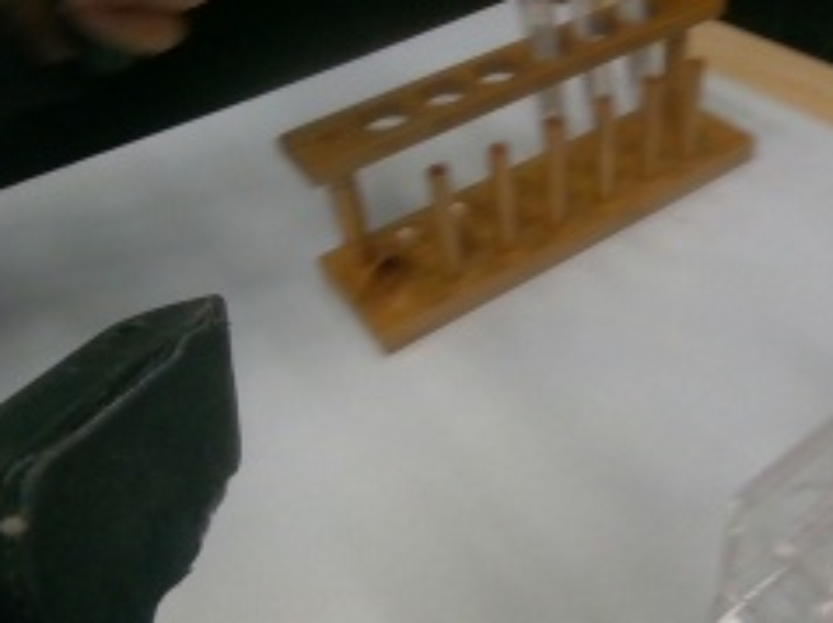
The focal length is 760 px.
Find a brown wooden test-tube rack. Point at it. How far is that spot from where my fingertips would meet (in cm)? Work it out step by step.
Where the fingertips would meet: at (587, 341), depth ≈ 11.2 cm
Brown wooden test-tube rack: at (418, 267), depth ≈ 36.0 cm
Ahead = object depth − fingertip depth = 36.0 − 11.2 = 24.8 cm
Right of the fingertips ≈ -6.0 cm
Down from the fingertips ≈ -1.6 cm
Total distance = √(ahead² + right² + down²) = √(24.8² + (-6.0)² + (-1.6)²) = 25.6 cm
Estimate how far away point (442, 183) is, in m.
0.32
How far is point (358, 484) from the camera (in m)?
0.29
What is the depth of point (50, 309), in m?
0.38
